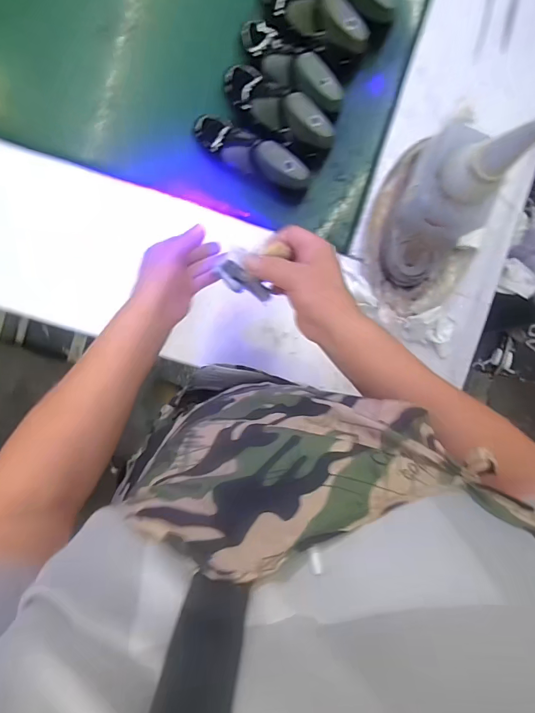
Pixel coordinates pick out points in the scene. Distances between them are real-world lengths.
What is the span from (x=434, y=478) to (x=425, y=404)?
0.134 meters

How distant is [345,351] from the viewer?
0.393m

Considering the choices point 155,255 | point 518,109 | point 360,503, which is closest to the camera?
point 360,503

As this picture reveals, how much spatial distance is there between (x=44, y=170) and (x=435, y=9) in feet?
2.227

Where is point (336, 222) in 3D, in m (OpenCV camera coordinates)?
(0.121, -0.236, 0.689)

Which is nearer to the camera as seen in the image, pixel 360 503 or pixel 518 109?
pixel 360 503

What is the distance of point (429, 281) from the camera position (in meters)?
0.643

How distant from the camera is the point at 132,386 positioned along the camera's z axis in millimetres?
427

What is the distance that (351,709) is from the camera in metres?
0.135

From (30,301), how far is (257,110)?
48.6 cm

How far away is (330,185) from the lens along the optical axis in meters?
0.701

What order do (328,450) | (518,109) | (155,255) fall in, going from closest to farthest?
(328,450), (155,255), (518,109)

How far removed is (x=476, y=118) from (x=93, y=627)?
778mm

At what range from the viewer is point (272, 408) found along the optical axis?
1.153 feet

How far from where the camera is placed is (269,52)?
0.626 m

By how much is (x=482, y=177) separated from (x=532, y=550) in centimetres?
43.1

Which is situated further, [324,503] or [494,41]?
[494,41]

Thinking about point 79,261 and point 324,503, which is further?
point 79,261

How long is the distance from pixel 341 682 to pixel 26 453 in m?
0.316

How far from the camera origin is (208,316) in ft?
2.104

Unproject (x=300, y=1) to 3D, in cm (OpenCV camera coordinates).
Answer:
(5.1, -55.3, 61.2)

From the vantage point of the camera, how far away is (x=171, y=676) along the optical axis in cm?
14.7

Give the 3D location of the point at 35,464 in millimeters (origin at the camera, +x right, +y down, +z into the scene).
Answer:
(-203, 94, 343)
